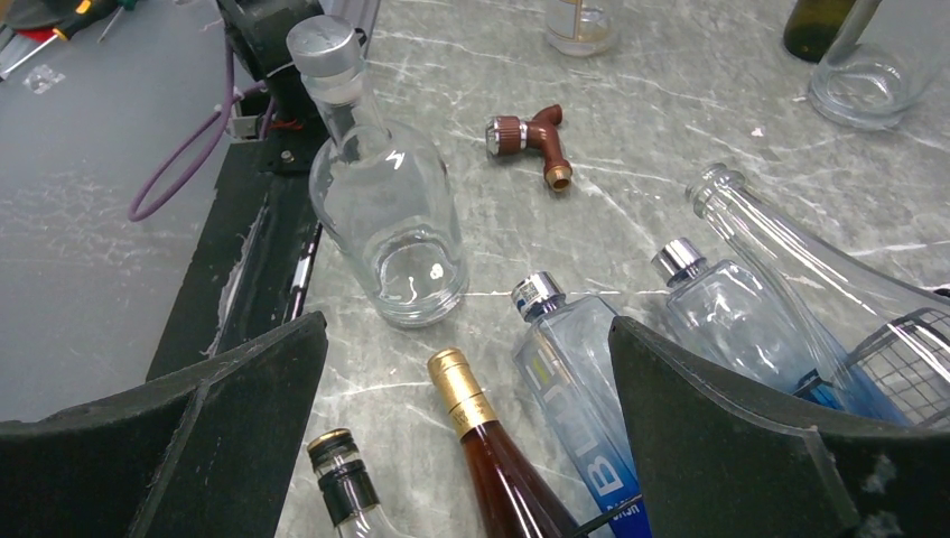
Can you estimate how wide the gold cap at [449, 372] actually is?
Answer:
0.026 m
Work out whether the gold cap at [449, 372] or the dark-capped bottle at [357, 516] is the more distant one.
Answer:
The gold cap
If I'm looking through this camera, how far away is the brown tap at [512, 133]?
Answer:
0.474 m
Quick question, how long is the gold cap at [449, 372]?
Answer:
0.058 m
